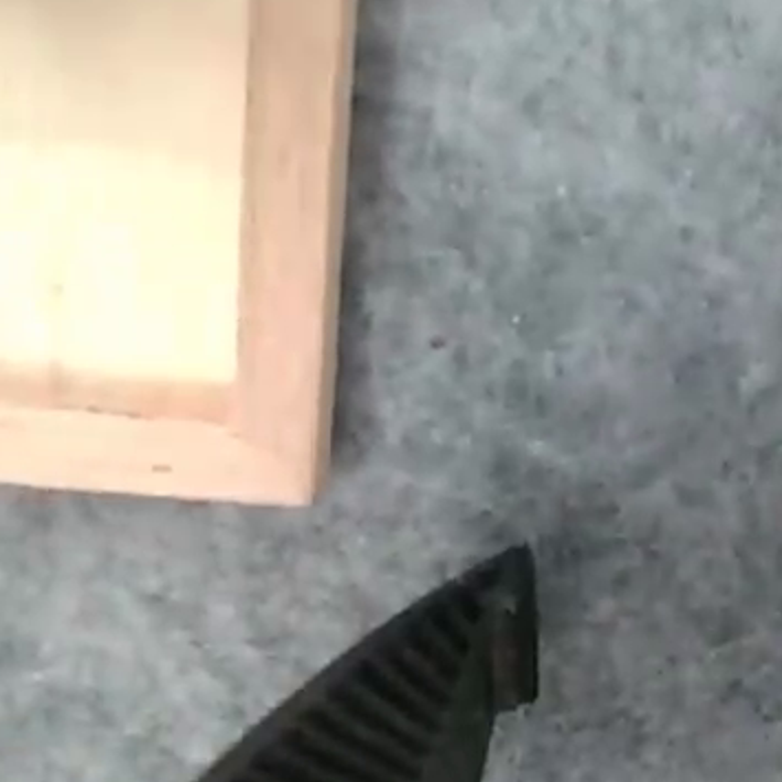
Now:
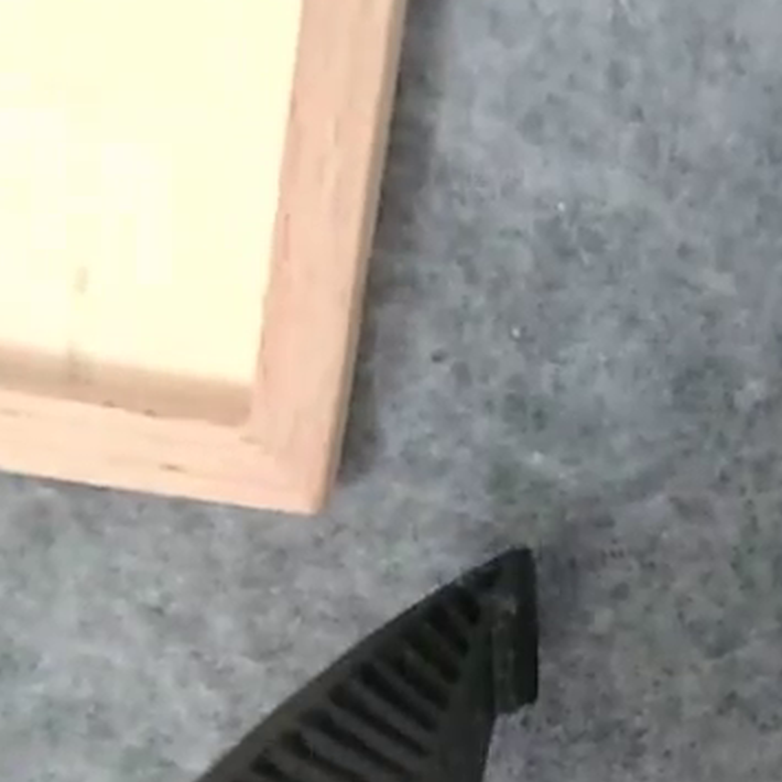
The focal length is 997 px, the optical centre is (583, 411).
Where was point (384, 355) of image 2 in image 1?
[383, 342]
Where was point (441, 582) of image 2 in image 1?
[443, 576]
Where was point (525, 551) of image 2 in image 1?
[524, 549]
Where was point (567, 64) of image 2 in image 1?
[565, 46]
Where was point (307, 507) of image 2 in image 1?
[299, 499]
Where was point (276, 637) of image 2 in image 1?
[277, 625]
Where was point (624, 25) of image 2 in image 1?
[622, 7]
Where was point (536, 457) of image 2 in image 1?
[537, 444]
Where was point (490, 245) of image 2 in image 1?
[488, 229]
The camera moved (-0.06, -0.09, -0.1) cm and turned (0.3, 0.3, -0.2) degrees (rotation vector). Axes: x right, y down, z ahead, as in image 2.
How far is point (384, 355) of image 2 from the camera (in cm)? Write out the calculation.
Match in image 1: (383, 342)
Lens distortion: small
With the camera's turn undone = (383, 342) rotated by (-0.3, -0.3, 0.2) degrees = (378, 346)
Parallax in y = 346 - 355 = -9 px, too small to triangulate
Depth ≈ 12.1 cm
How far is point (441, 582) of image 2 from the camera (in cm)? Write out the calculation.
Match in image 1: (443, 576)
Lens distortion: small
With the camera's turn undone = (443, 576) rotated by (-0.3, -0.3, 0.2) degrees = (437, 581)
Parallax in x = 437 - 441 = -4 px, too small to triangulate
Depth ≈ 12.6 cm
